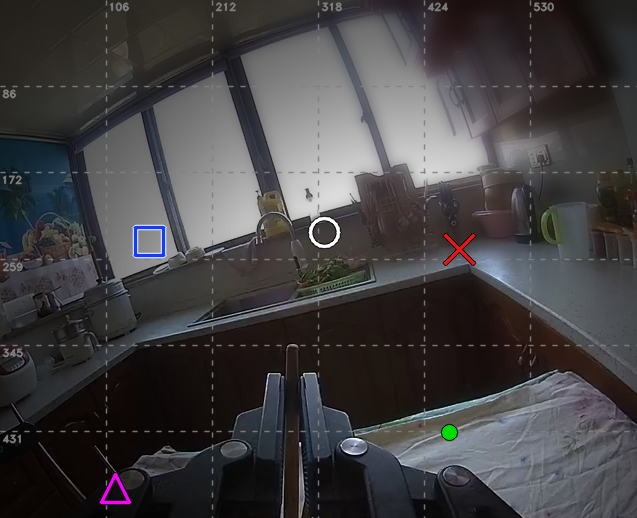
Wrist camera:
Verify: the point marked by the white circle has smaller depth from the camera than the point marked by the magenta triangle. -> Nope
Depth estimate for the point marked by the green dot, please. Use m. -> 0.40 m
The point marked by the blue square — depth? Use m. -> 2.03 m
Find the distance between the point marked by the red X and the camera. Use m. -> 1.38 m
